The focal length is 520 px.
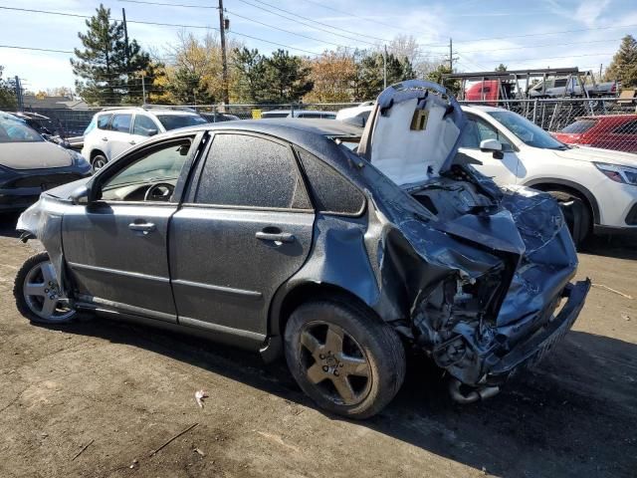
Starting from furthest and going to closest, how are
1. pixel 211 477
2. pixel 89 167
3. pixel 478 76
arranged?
1. pixel 478 76
2. pixel 89 167
3. pixel 211 477

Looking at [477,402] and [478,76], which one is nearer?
[477,402]

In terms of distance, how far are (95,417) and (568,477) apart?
2.58 m

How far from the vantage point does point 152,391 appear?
11.0 ft

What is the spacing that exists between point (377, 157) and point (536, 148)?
13.9ft

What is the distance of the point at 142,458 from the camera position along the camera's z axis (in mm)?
2707

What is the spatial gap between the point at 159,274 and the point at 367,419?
1625 millimetres

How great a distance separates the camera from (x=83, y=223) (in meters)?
3.82

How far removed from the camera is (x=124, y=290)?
3.69 meters

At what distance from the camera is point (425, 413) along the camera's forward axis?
10.1 feet

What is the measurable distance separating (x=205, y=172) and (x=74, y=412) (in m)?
1.65

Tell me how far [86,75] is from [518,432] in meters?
46.9

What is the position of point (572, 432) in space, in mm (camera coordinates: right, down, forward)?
(1402, 1067, 2885)

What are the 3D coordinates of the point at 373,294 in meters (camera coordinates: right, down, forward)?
(0.28, 0.28, 2.62)

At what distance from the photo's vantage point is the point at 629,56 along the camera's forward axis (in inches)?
2569

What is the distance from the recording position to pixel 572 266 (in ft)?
11.9

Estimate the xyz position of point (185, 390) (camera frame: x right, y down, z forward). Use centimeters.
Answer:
(-85, 97, 335)

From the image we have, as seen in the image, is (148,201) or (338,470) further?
(148,201)

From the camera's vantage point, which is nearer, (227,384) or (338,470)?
(338,470)

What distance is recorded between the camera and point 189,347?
396cm

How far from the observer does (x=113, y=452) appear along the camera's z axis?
2756mm

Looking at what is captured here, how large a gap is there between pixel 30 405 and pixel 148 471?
1091 millimetres

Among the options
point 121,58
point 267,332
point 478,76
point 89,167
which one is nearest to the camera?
point 267,332
